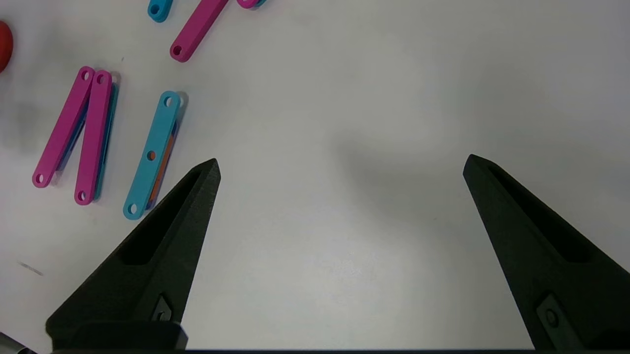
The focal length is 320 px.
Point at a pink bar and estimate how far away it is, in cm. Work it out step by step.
Position in the image: (101, 84)
Edge pixels: (83, 204), (103, 70)
Span in pixels = sqrt((103 - 83)**2 + (204 - 70)**2) = 135 px
Real span ~ 12.8 cm
Depth = focal length * real span / span in pixels = 320 * 12.8 / 135 = 30.3 cm
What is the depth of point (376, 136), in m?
0.24
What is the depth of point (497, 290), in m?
0.21
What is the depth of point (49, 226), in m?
0.32
